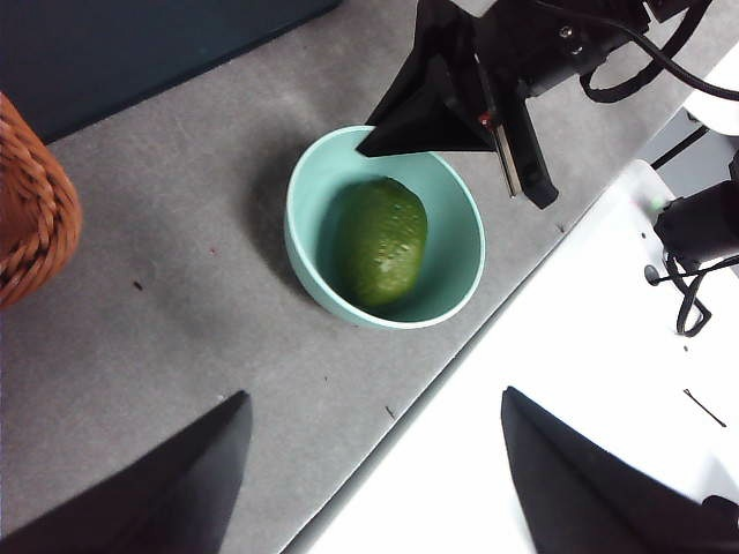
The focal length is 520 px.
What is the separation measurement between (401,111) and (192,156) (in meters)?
0.123

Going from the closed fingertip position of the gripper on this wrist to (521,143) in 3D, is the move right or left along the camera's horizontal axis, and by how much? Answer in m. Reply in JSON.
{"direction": "right", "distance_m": 0.071}

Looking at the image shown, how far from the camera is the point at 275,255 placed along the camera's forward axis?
12.32 inches

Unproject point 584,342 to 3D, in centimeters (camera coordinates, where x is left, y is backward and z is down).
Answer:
(-16.1, -41.1, 5.0)

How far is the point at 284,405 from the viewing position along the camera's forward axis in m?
0.291

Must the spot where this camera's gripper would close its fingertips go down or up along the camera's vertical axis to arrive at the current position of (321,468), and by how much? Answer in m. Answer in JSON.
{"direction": "down", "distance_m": 0.076}

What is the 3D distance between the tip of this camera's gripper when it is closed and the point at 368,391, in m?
0.197

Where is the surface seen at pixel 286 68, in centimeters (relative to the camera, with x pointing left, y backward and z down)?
(6.1, -35.2, -14.0)

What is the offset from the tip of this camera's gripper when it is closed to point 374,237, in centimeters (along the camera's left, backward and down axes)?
(0.3, -16.6, -5.2)

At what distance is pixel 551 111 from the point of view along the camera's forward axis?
470mm

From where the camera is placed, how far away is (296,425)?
0.291 m

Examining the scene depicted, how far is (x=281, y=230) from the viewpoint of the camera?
1.047 feet

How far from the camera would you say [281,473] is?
11.05 inches

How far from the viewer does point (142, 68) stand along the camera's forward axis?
0.996 ft

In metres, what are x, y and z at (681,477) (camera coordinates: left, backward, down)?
(-0.241, -0.418, 0.159)

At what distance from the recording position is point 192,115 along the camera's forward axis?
0.311 m

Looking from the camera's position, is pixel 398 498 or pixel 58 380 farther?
pixel 398 498

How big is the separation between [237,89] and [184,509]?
29.4 cm

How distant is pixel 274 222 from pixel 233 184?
0.032 metres

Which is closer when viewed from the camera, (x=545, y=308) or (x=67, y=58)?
(x=67, y=58)

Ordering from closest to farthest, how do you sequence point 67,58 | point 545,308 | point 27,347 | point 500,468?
point 27,347 < point 67,58 < point 500,468 < point 545,308

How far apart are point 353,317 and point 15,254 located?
0.148 meters

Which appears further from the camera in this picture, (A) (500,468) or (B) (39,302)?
(A) (500,468)

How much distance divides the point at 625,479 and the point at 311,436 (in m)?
0.233

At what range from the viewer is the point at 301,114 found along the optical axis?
348 mm

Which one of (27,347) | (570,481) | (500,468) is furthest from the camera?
(500,468)

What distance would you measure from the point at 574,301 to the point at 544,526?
1.131ft
